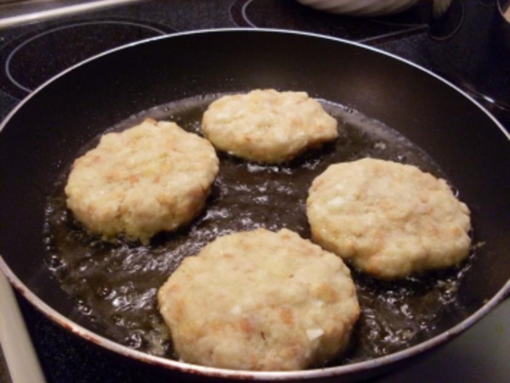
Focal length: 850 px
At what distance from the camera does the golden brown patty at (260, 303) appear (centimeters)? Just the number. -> 39.7
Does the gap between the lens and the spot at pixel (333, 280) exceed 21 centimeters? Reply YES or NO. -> YES
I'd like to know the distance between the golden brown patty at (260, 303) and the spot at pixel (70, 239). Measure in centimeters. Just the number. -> 12.0
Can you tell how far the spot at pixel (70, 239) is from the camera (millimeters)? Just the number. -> 456
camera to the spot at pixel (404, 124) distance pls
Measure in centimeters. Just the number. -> 54.4
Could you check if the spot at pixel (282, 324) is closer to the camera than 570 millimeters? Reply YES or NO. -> YES
